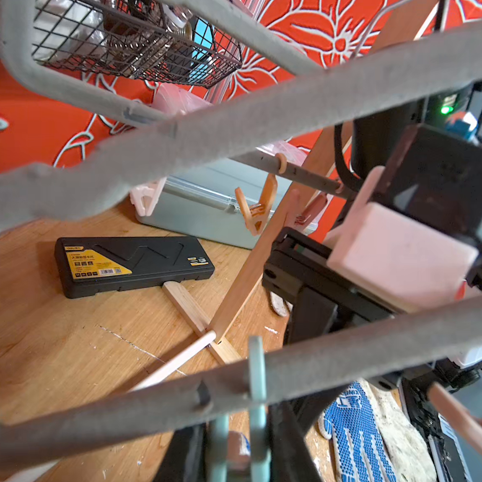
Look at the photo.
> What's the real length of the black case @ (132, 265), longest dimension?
247 mm
